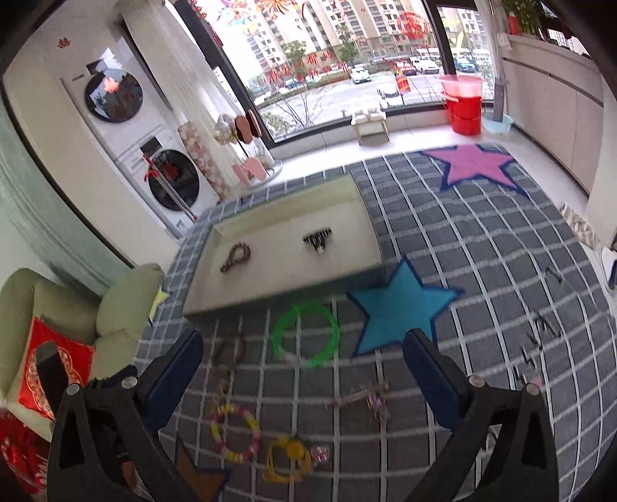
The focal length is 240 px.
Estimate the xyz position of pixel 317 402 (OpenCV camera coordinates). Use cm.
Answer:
(1.6, 13.6, 20.3)

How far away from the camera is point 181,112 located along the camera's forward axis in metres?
1.530

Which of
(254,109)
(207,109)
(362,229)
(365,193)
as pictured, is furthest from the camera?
(254,109)

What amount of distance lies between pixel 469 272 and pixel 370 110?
1789 millimetres

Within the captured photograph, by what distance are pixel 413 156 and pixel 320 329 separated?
36.9cm

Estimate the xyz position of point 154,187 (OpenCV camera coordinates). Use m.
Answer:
(-0.984, -0.507, 1.308)

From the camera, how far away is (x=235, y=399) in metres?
0.235

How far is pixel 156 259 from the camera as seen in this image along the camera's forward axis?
1036 mm

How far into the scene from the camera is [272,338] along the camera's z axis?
27.2 cm

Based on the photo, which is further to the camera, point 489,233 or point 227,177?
point 227,177

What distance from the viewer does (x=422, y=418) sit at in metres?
0.155

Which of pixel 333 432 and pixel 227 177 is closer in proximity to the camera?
pixel 333 432

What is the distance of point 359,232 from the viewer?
323 mm

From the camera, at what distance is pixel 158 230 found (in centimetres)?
106.3

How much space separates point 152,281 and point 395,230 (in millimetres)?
702

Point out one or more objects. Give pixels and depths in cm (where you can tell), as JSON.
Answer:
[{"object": "brown bead bracelet", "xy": [235, 257]}, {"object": "shallow cream tray", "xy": [270, 297], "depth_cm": 27.2}, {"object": "yellow flower bracelet", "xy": [287, 458]}, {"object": "black hair clip", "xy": [318, 236], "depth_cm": 32.8}, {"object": "tassel", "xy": [227, 353], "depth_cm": 28.1}, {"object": "red cushion", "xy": [76, 355]}]

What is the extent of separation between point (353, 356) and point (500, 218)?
0.268m

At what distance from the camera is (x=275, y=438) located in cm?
19.1
